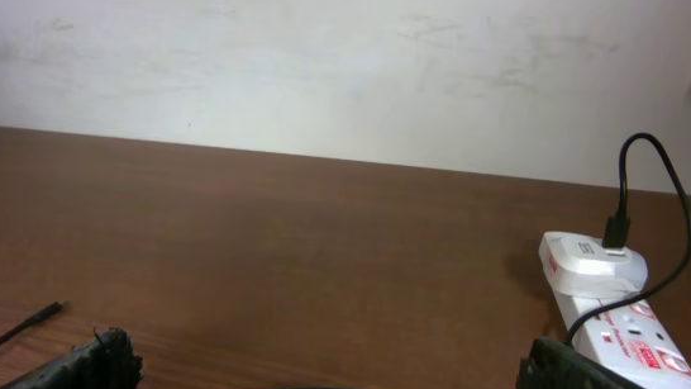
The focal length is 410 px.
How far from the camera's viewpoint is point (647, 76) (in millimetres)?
524

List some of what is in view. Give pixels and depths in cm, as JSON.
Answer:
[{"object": "socket", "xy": [627, 337], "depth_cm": 30.3}]

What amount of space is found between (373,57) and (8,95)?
626mm

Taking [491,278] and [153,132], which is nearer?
[491,278]

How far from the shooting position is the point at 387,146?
622mm

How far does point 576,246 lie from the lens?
0.36 meters

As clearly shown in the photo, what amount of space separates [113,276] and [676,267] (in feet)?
1.84

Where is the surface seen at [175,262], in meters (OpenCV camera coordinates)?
(-0.168, 0.067, 0.397)

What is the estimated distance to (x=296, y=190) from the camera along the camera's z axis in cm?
54.8

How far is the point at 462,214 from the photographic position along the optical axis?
1.669 feet

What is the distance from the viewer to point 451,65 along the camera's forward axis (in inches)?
21.86

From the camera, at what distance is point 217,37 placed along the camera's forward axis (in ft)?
1.93

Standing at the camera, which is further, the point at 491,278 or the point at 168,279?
the point at 491,278

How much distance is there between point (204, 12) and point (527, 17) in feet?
1.41

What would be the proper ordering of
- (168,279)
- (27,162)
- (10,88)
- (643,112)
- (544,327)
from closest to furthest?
(544,327)
(168,279)
(643,112)
(27,162)
(10,88)

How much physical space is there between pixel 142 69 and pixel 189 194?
0.809 ft

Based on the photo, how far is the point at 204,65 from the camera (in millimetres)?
609

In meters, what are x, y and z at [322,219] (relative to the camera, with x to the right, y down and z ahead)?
(-0.028, 0.030, 0.484)
